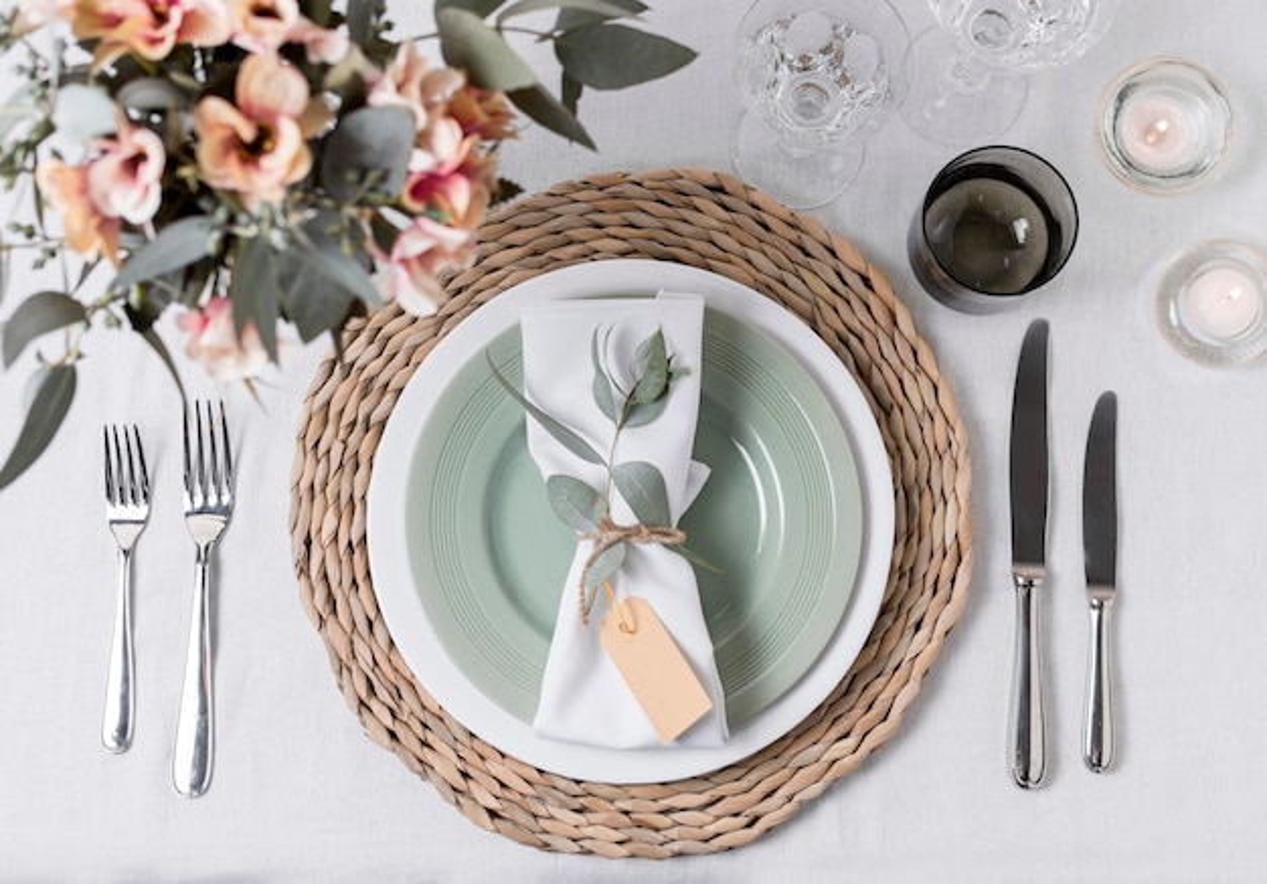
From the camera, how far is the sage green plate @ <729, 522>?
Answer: 0.956m
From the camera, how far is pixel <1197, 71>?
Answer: 0.990m
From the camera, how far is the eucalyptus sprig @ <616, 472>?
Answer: 0.906m
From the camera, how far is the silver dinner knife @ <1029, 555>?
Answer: 0.971m
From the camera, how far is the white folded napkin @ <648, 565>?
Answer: 0.913m
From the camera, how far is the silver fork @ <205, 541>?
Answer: 0.977m
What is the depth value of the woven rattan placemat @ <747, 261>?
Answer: 0.964m
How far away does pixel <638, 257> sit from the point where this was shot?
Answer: 0.958m
